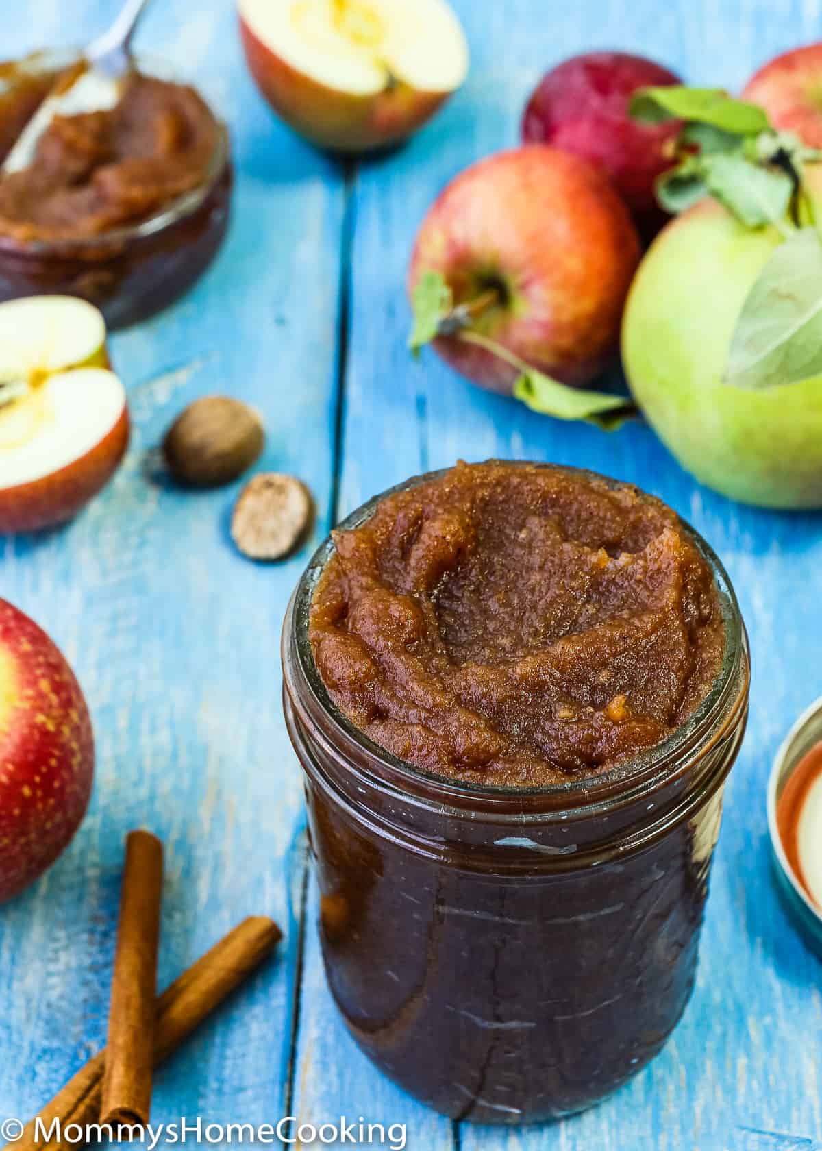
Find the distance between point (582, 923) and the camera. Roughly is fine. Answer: Approx. 39cm.
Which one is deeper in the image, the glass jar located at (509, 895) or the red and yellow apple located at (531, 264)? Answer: The red and yellow apple.
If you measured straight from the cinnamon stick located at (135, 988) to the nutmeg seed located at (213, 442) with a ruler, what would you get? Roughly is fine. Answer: Approx. 17cm.
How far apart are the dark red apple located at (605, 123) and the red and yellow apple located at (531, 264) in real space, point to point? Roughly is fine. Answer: Approx. 6cm.
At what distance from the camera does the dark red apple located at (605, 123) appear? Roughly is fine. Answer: Approx. 57cm.
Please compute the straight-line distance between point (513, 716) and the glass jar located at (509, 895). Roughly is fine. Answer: Approx. 3cm.
